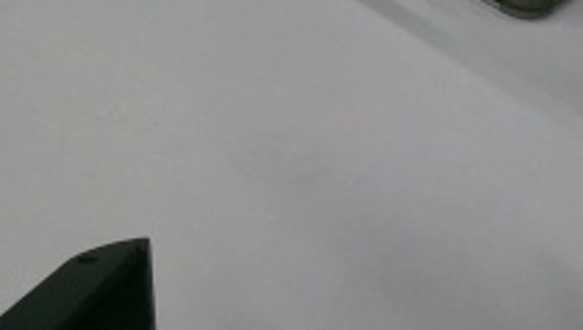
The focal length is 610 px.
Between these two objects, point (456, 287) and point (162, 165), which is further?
point (162, 165)

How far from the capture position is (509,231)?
14.7 cm

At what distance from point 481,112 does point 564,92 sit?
27 millimetres

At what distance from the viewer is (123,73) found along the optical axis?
0.206 metres

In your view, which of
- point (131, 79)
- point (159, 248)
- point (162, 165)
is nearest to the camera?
point (159, 248)

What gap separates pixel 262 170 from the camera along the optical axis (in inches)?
6.69

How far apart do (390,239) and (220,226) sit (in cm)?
4.4

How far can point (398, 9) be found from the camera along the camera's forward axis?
216mm

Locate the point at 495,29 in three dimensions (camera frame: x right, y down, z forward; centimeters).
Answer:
(6.9, -4.5, 20.3)

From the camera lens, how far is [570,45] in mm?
194

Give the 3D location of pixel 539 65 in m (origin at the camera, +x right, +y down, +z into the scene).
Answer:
(0.078, -0.031, 0.189)

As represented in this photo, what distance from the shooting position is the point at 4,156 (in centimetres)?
18.5

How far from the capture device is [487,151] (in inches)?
6.54

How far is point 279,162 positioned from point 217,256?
0.035 metres

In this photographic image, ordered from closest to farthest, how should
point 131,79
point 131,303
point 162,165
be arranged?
1. point 131,303
2. point 162,165
3. point 131,79

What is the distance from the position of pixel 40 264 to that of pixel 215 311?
0.049 meters

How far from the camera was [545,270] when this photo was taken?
138mm

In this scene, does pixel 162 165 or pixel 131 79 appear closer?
pixel 162 165

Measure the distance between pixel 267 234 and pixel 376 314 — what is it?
0.036m

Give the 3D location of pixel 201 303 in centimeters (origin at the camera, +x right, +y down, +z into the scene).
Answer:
(-2.1, 3.3, 14.2)

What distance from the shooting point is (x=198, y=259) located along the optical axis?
0.496 ft

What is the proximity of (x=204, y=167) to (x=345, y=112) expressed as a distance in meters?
0.045

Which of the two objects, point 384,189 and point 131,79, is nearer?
point 384,189
